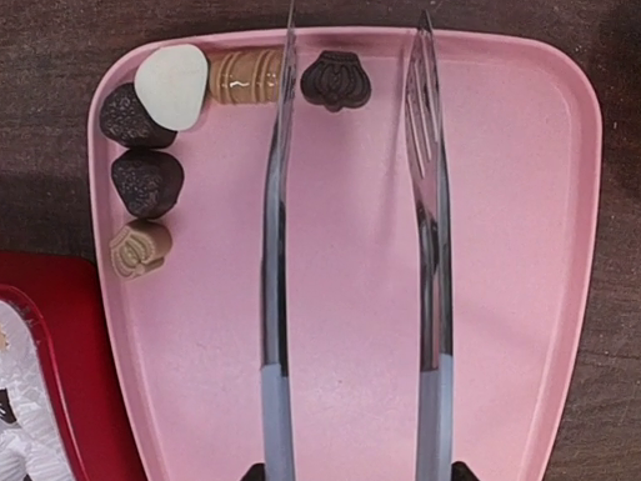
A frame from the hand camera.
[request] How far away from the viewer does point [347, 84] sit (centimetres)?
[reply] ~15.1 centimetres.
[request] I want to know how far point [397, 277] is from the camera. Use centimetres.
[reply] ~17.8 centimetres.
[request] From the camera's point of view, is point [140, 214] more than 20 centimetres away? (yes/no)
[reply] No.
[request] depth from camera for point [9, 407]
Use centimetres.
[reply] ~20.9 centimetres.
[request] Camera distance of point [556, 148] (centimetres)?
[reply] ~15.9 centimetres.
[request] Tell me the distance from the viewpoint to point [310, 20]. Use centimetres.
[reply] ~16.2 centimetres.
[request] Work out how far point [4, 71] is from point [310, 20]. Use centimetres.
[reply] ~17.1 centimetres.
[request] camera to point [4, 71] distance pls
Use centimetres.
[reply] ~17.8 centimetres.
